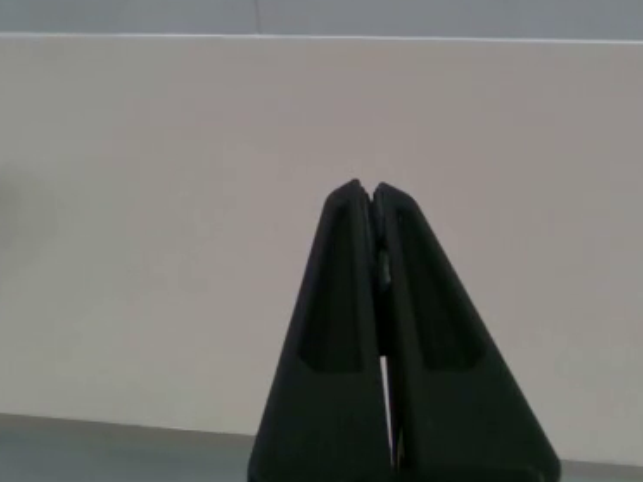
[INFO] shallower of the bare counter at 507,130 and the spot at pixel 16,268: The spot at pixel 16,268
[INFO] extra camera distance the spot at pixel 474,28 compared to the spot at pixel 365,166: 27.0 centimetres
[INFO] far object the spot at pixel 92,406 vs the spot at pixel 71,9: The spot at pixel 71,9
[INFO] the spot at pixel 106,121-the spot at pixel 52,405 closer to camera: The spot at pixel 52,405
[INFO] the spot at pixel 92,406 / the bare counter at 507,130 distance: 40.1 centimetres
